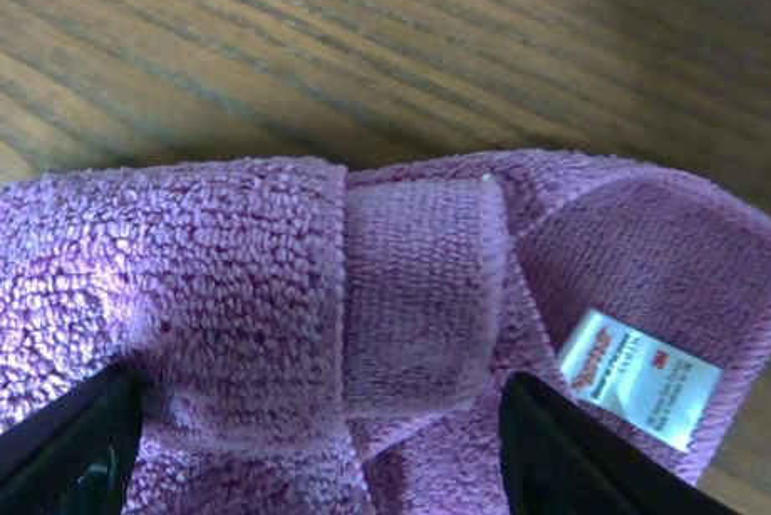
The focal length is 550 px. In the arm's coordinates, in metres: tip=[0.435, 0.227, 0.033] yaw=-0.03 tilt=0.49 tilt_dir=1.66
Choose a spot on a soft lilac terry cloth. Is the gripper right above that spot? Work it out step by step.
Soft lilac terry cloth: pixel (331, 301)
Going straight down, the gripper lands at: (316, 409)
Offset right in the image ~ 0.002 m
Offset up in the image ~ 0.019 m
Image right, in the arm's axes = (cos(yaw), sin(yaw)) = (cos(-0.03), sin(-0.03)) = (1.000, -0.030)
Image up, in the arm's axes = (-sin(yaw), cos(yaw)) = (0.030, 1.000)
Move = offset right * image right + offset up * image up = 0.002 * (1.000, -0.030) + 0.019 * (0.030, 1.000) = (0.003, 0.019) m
New position = tip + move = (0.435, 0.227) + (0.003, 0.019) = (0.438, 0.246) m
Length of the move = sqrt(0.003**2 + 0.019**2) = 0.019 m
Lined up (within 0.02 m)? 0.019 < 0.02, so yes
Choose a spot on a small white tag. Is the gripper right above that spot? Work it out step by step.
Small white tag: pixel (632, 374)
Going straight down, the gripper lands at: (316, 409)
Offset right in the image ~ 0.068 m
Offset up in the image ~ 0.001 m
Image right, in the arm's axes = (cos(yaw), sin(yaw)) = (cos(-0.03), sin(-0.03)) = (1.000, -0.030)
Image up, in the arm's axes = (-sin(yaw), cos(yaw)) = (0.030, 1.000)
Move = offset right * image right + offset up * image up = 0.068 * (1.000, -0.030) + 0.001 * (0.030, 1.000) = (0.068, -0.001) m
New position = tip + move = (0.435, 0.227) + (0.068, -0.001) = (0.503, 0.226) m
Length of the move = sqrt(0.068**2 + (-0.001)**2) = 0.068 m
Lined up (within 0.02 m)? 0.068 >= 0.02, so no
